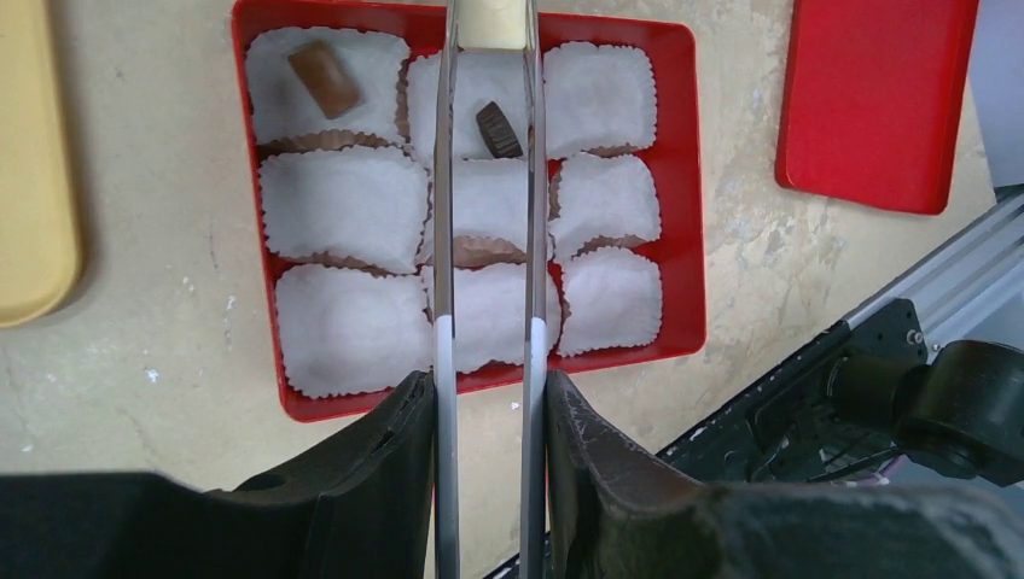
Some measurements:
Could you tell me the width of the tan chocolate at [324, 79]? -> 2.1 centimetres
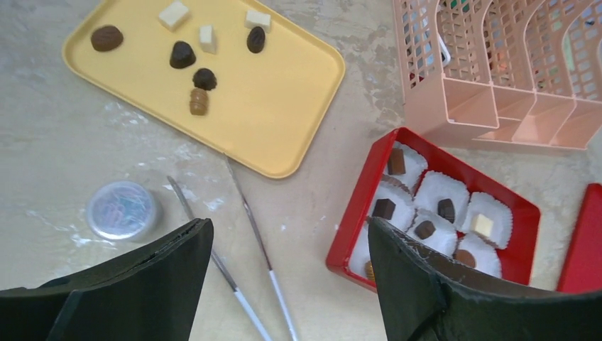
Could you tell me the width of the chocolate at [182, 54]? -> 2.8 centimetres
